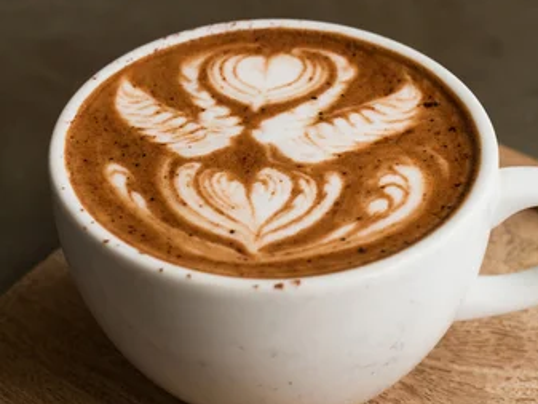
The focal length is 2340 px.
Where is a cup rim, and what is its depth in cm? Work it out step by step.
Position in the image: (305, 280)
Edge pixels: (50, 171), (497, 155)
Apparent span = sqrt((497 - 50)^2 + (171 - 155)^2) = 447 px
Real span ≈ 9.8 cm
Distance from the camera = focal length * real span / apparent span = 2340 * 9.8 / 447 = 51.3 cm
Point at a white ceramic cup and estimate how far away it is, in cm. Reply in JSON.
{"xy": [318, 313], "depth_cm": 50.0}
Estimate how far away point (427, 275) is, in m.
0.51
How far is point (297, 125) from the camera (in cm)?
53.8
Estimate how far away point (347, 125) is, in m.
0.54
